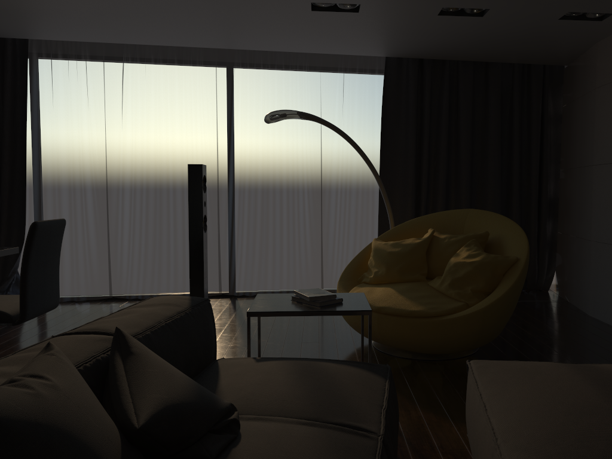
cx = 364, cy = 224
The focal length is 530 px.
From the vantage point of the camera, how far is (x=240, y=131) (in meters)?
5.60

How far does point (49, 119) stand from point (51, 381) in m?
5.00

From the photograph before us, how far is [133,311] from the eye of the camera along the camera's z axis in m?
2.01

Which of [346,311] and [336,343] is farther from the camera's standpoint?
[336,343]

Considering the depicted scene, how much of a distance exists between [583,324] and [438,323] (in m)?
1.91

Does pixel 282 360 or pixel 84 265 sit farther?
pixel 84 265

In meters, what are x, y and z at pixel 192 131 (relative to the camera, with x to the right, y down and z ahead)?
(-1.79, -0.97, 5.50)

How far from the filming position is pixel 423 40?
474 centimetres

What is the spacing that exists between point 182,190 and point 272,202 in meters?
0.94

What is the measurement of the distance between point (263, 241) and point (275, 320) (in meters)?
1.28

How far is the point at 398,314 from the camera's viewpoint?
3441 millimetres

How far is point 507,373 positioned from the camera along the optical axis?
2.12 m

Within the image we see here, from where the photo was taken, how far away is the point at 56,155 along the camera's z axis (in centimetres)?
522

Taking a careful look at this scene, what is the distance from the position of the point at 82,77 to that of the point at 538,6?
14.2 ft

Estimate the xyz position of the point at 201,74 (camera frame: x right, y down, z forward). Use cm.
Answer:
(-167, -155, 542)

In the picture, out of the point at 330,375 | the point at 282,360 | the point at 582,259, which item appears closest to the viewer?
the point at 330,375

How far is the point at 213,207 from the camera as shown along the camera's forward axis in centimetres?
556

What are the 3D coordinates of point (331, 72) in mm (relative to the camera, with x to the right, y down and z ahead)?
(-350, -1646, 5706)

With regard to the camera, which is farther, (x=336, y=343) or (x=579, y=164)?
(x=579, y=164)

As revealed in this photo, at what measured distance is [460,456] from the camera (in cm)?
226

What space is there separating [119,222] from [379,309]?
3.28 m

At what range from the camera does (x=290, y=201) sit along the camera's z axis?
18.8 ft

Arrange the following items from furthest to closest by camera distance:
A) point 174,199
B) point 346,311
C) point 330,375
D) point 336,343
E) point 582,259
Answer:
1. point 174,199
2. point 582,259
3. point 336,343
4. point 346,311
5. point 330,375
